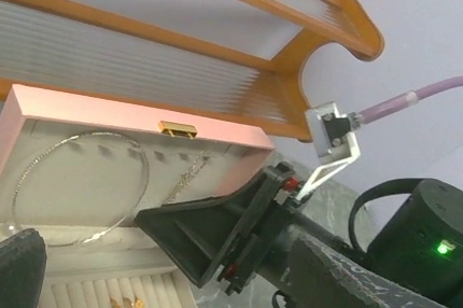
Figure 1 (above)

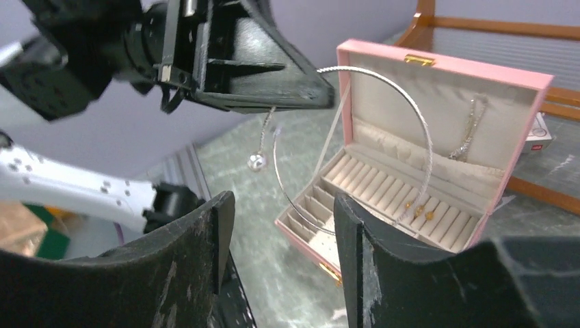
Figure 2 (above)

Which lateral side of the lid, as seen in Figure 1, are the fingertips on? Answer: Right
